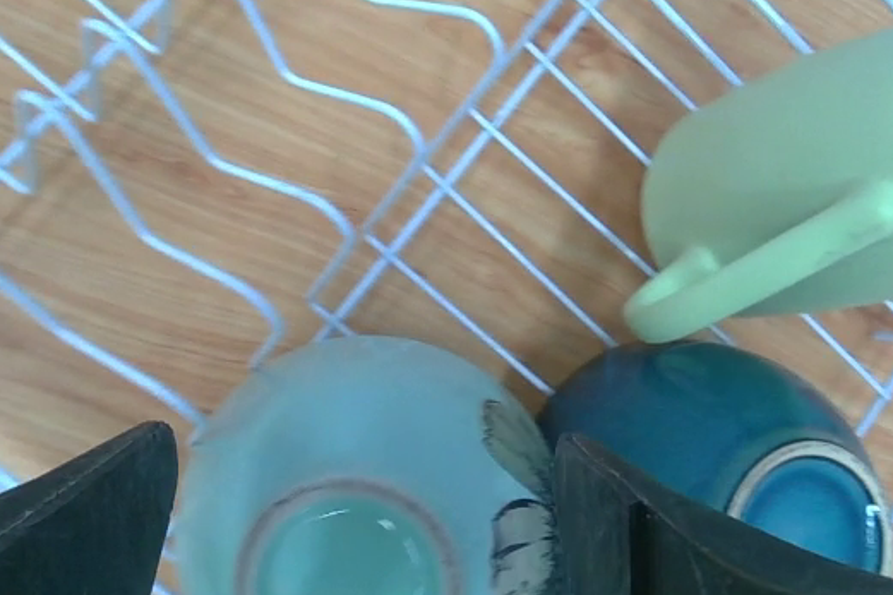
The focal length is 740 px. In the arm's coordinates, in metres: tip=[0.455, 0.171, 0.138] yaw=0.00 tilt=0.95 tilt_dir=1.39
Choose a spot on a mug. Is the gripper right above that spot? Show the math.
Mug: at (885, 168)
Where the gripper would land: (332, 432)
Error right in the image ≈ 0.134 m
Error up in the image ≈ 0.065 m
Image right, in the arm's axes = (cos(yaw), sin(yaw)) = (cos(0.00), sin(0.00)) = (1.000, 0.000)
Image up, in the arm's axes = (-sin(yaw), cos(yaw)) = (0.000, 1.000)
Move = error right * image right + error up * image up = 0.134 * (1.000, 0.000) + 0.065 * (0.000, 1.000) = (0.134, 0.065) m
Goal = tip + move = (0.455, 0.171) + (0.134, 0.065) = (0.589, 0.236) m
Length of the move = sqrt(0.134^2 + 0.065^2) = 0.149 m
Lined up (within 0.02 m)? 0.149 >= 0.02, so no
